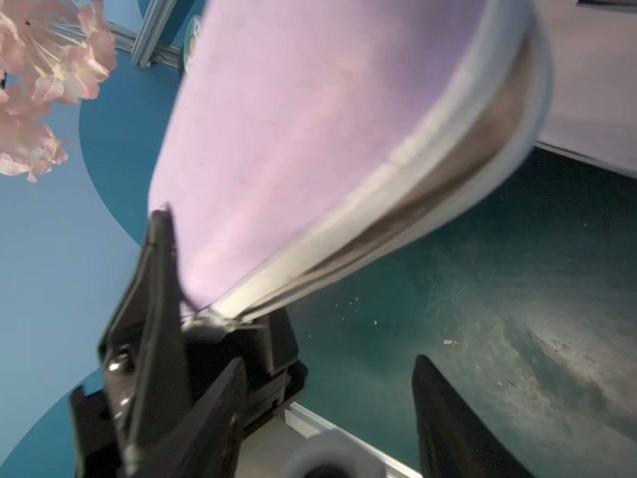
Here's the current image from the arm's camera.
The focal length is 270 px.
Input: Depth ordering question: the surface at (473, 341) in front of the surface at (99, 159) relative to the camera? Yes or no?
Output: Yes
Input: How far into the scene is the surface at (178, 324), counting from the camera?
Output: About 109 mm
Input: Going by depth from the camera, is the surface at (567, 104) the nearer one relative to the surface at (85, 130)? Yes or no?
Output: Yes
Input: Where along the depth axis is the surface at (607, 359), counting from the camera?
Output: About 172 mm
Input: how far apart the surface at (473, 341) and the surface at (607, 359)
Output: About 79 mm
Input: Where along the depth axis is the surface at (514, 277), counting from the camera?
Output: About 204 mm
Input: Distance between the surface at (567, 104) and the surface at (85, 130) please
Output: About 817 mm
